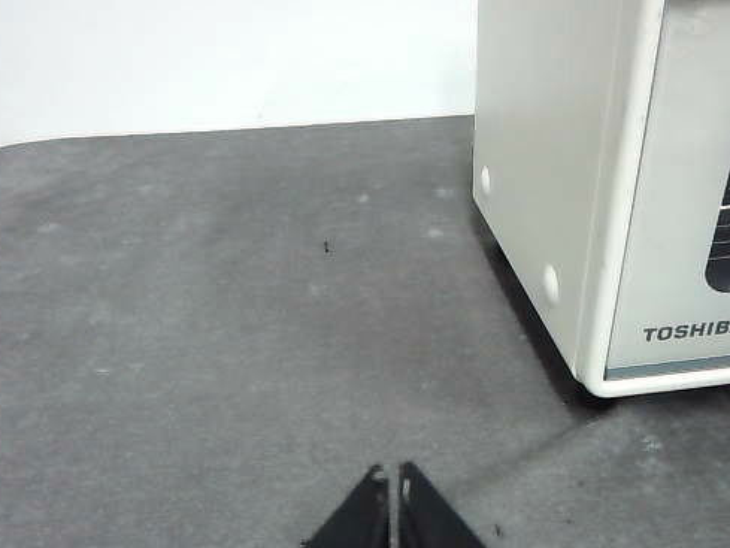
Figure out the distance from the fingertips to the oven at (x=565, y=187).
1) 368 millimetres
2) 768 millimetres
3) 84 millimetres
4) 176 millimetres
4)

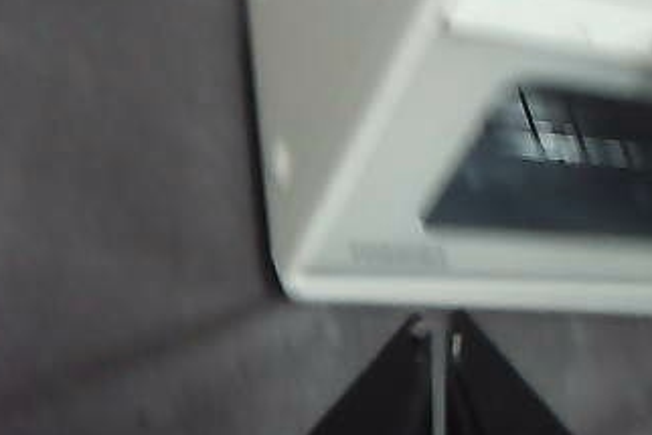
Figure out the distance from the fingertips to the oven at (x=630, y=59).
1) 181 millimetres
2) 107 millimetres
1)

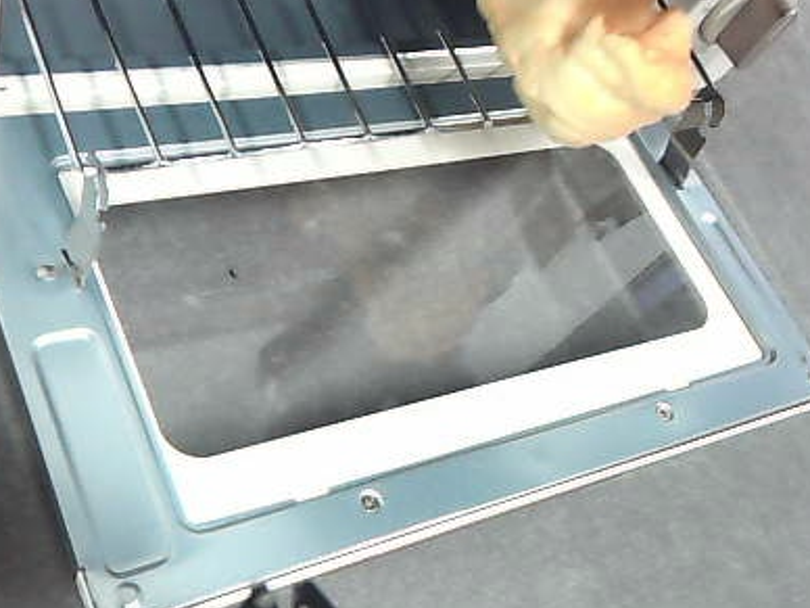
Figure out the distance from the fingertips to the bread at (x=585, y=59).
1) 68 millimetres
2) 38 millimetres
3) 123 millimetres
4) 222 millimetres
4)

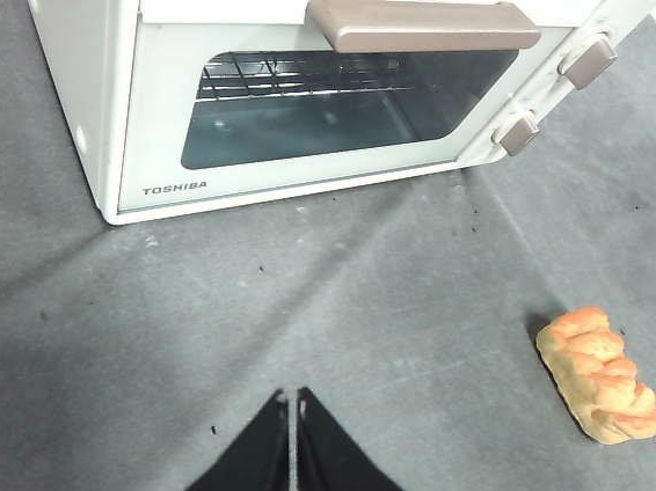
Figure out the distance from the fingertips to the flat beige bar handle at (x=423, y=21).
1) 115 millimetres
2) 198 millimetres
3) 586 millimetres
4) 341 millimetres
2)

